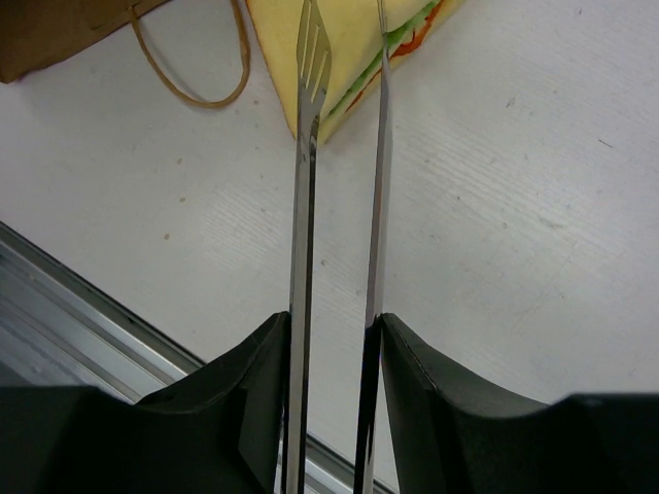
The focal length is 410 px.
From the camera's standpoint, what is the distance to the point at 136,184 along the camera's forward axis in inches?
12.06

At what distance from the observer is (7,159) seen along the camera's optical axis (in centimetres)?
32.5

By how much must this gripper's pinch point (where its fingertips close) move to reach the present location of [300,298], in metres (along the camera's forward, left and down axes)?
(0.140, 0.025, 0.015)

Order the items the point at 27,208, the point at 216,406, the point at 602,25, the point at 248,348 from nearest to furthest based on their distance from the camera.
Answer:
the point at 216,406, the point at 248,348, the point at 602,25, the point at 27,208

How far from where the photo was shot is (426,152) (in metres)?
0.267

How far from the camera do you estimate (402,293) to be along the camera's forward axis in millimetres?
278

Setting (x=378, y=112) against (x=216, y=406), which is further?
(x=378, y=112)

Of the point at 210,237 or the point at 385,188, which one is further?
the point at 210,237

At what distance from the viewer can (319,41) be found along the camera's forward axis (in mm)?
218

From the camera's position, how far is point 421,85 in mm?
264

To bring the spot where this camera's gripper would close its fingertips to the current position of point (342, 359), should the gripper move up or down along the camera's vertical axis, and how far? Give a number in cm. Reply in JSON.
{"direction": "down", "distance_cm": 5.8}

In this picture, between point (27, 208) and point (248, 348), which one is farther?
point (27, 208)

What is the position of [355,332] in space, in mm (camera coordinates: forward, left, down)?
(286, -13, 56)

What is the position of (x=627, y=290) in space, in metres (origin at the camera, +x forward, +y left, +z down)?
(0.252, -0.183, 0.023)

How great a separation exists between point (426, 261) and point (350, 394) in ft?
0.359

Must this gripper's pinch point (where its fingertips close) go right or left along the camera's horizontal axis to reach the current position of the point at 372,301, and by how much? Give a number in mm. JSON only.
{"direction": "right", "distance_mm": 25}

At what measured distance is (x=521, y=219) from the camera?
0.853 ft

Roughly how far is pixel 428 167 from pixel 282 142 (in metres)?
0.102

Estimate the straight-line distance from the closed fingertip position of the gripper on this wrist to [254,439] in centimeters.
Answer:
7.4

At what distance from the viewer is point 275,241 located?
0.953 ft

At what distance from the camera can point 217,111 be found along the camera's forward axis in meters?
0.290

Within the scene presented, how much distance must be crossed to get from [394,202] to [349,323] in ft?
0.296

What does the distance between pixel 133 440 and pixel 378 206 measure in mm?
245

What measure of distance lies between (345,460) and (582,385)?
0.170 m

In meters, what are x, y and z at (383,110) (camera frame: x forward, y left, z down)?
(0.267, -0.030, -0.094)

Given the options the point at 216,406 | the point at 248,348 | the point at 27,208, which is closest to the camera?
the point at 216,406

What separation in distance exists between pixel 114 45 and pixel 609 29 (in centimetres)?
33.7
